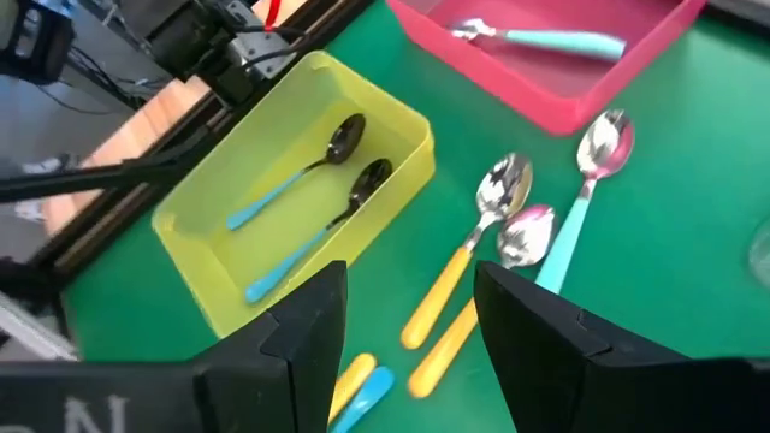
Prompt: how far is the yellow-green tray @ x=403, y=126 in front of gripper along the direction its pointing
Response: about 11.4 inches

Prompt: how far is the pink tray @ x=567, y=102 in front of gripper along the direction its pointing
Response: about 8.3 inches

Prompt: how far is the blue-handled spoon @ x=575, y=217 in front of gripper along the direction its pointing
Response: about 7.9 inches

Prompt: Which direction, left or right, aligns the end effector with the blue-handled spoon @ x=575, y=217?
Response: right

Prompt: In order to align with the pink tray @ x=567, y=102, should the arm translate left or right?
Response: right

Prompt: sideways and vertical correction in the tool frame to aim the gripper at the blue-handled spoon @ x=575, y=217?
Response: right 5.7 inches / down 2.3 inches

